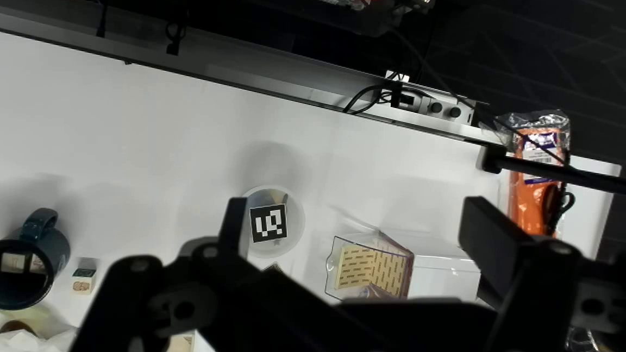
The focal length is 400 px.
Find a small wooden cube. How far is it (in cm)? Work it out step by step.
Location: (83, 275)
Opposite edges: (80, 294), (84, 268)
Span in pixels = sqrt((84 - 80)**2 + (294 - 268)**2) = 26 px
Real span ~ 3.9 cm
Depth = focal length * real span / span in pixels = 400 * 3.9 / 26 = 60.0 cm
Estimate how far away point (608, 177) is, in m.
0.584
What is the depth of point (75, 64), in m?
0.604
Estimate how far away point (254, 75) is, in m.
0.738
